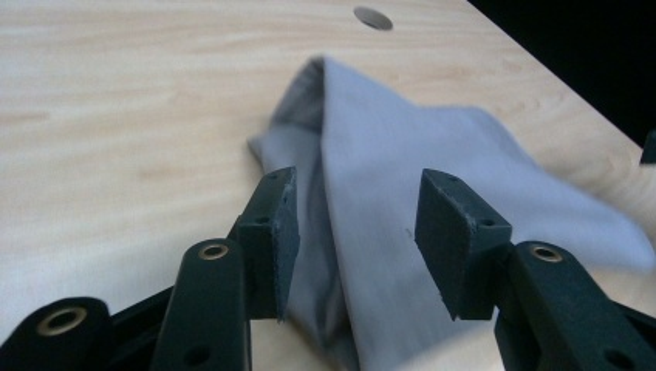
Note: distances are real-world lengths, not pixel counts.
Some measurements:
Input: How distant is point [90, 25] from point [305, 345]? Reply in plain English.
Output: Straight line: 0.262 m.
Input: Taking depth into account, what's the distance between point [53, 212] and point [509, 351]? Reply in plain English.
Output: My estimate is 0.190 m.
Input: Find the distance between point [201, 78] and the camera. Reply in plain English.
Output: That's 0.243 m.
Input: How far are point [201, 78] and point [457, 42] from each other? Reply in plain English.
Output: Somewhere around 0.329 m.
